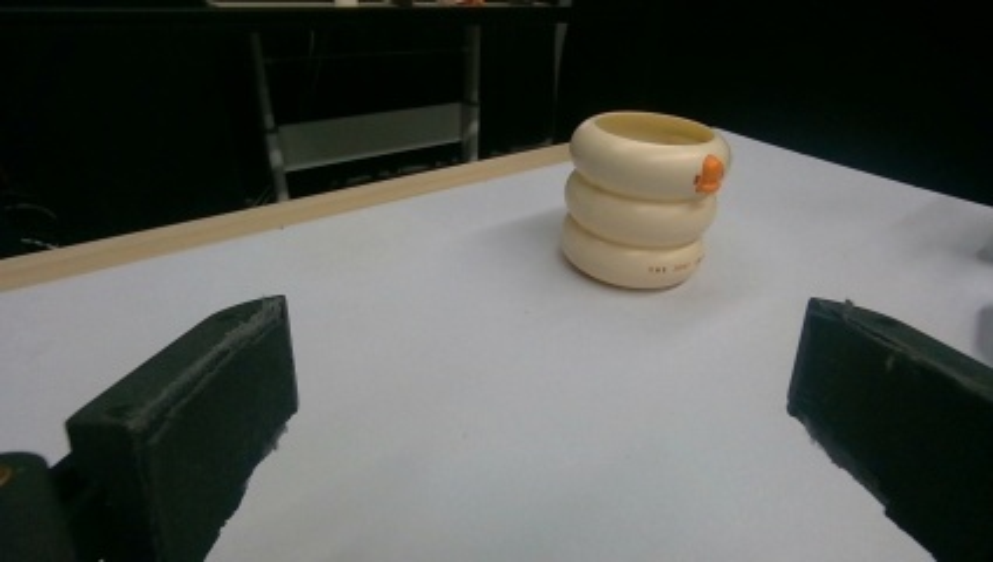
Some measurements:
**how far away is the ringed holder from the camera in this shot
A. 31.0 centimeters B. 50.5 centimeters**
A

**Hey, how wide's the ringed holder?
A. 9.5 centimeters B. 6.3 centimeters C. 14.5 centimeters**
A

